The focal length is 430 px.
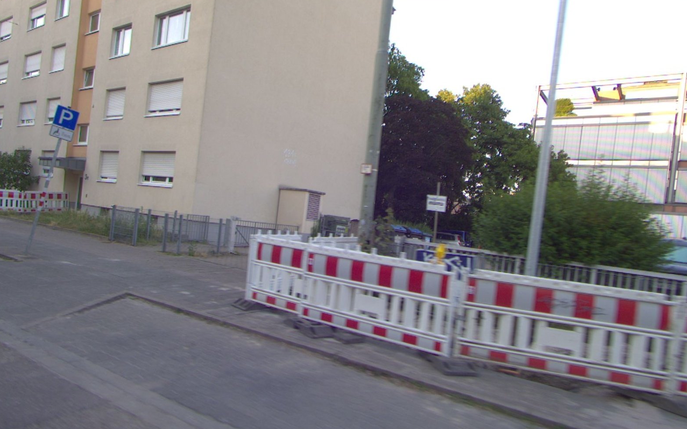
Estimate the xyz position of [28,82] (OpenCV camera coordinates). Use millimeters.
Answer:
(-18510, -7462, 25760)

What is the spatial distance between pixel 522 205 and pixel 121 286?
791cm

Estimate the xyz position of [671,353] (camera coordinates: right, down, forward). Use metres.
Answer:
(4.58, 1.87, 5.93)

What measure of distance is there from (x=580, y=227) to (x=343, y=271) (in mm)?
5333

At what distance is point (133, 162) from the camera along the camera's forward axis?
18.6 metres

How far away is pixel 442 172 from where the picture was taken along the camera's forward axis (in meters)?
25.8

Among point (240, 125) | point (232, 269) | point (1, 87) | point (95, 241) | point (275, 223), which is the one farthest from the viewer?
point (1, 87)

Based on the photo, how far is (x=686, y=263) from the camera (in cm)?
1090

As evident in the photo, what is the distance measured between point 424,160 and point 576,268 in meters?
17.4

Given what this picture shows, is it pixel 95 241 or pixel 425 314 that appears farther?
pixel 95 241

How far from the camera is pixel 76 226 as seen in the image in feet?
51.8

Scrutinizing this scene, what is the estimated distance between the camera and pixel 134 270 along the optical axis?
9037mm

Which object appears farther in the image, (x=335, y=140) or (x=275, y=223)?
(x=335, y=140)

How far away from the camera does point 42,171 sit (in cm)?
2410

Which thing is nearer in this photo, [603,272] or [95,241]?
[603,272]

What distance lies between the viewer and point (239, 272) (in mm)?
10266

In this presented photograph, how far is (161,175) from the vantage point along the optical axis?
57.6ft

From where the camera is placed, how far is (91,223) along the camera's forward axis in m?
16.8

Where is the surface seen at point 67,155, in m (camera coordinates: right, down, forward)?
(-14.16, -2.91, 22.36)

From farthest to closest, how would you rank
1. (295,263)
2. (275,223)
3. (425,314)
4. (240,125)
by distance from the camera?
1. (275,223)
2. (240,125)
3. (425,314)
4. (295,263)

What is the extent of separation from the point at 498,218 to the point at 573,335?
9.53ft

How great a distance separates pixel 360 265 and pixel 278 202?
14677 mm

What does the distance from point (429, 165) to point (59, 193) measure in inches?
780
